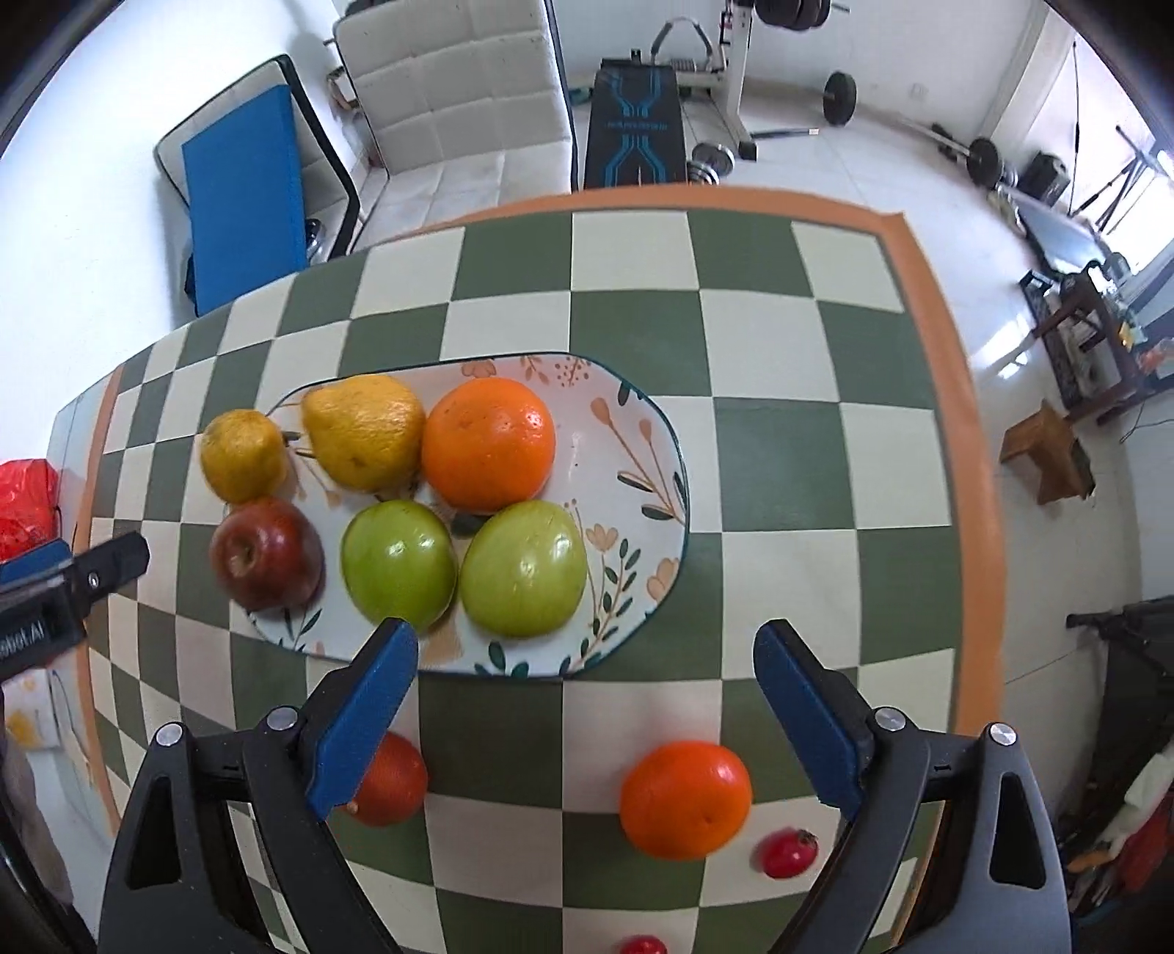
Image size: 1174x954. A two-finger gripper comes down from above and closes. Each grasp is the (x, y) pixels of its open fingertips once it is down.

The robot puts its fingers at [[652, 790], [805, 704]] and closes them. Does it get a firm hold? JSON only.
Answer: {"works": false, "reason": "finger_hits_object"}

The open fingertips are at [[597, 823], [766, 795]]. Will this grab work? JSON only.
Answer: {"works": true}

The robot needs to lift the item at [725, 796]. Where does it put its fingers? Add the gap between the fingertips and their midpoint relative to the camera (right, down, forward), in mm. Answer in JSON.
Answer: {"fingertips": [[599, 812], [763, 763]], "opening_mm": 84, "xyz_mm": [48, 142, 183]}

